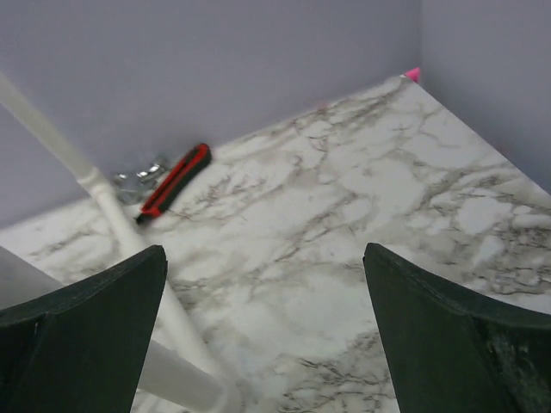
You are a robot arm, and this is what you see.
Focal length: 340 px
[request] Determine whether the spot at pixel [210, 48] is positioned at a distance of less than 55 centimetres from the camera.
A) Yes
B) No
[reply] A
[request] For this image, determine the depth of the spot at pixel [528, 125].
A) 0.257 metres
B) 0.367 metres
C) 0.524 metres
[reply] B
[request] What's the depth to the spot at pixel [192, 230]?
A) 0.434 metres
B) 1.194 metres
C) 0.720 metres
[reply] A
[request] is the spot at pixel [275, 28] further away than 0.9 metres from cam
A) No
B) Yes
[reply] A
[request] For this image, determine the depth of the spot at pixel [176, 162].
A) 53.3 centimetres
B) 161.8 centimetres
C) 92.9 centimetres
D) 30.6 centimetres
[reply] A
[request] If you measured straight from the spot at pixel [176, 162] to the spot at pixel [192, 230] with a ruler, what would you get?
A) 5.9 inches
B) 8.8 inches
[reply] A
